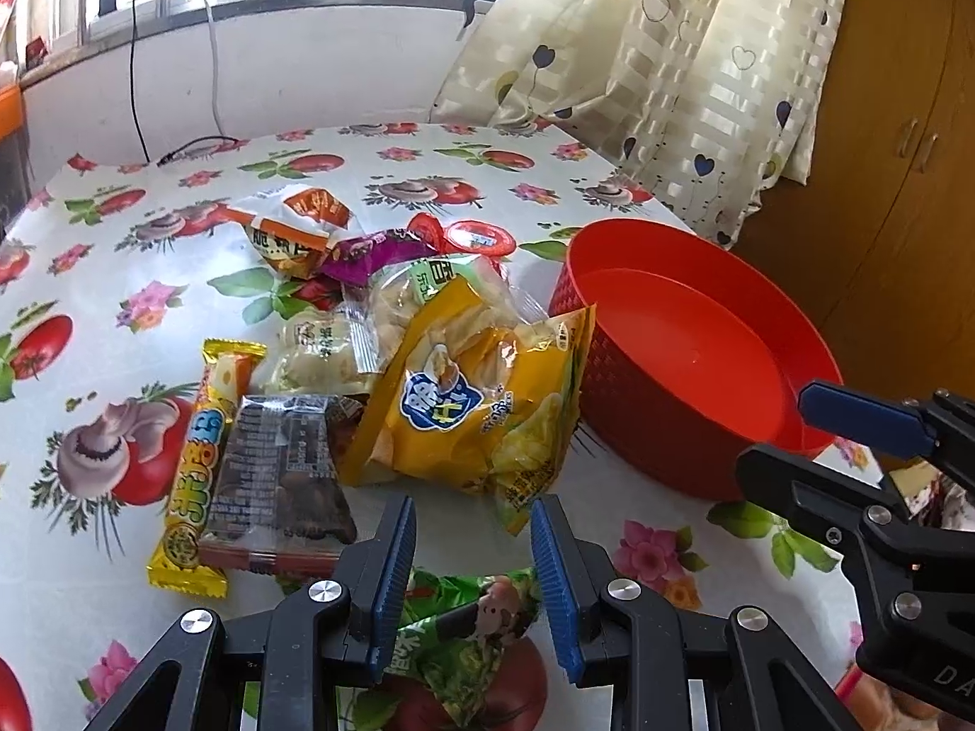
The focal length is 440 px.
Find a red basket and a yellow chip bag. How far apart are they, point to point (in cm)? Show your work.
Red basket: pixel (702, 355), depth ≈ 25.3 cm
Yellow chip bag: pixel (474, 406), depth ≈ 15.4 cm
Offset in the image plane ≈ 15.3 cm
Depth offset = 25.3 - 15.4 = 9.9 cm
Straight-line distance = √(offset in the image plane² + depth offset²) = √(15.3² + 9.9²) = 18.2 cm
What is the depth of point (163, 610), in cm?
12.0
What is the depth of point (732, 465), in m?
0.163
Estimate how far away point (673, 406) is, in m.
0.162
